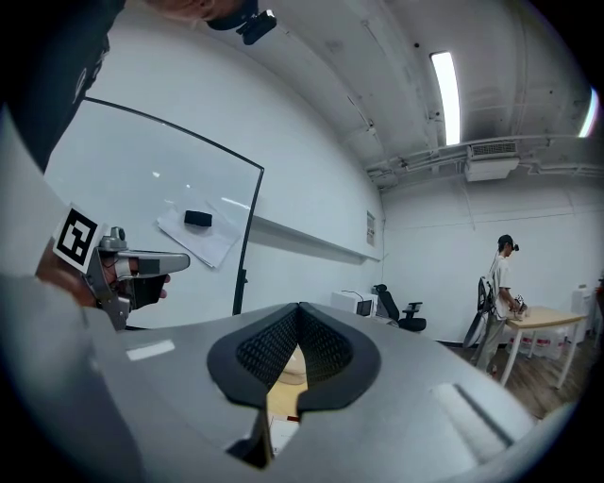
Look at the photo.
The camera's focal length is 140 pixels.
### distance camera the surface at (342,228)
160 cm.

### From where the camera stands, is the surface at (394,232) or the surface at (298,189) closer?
The surface at (298,189).

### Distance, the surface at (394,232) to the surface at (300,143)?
243 cm.

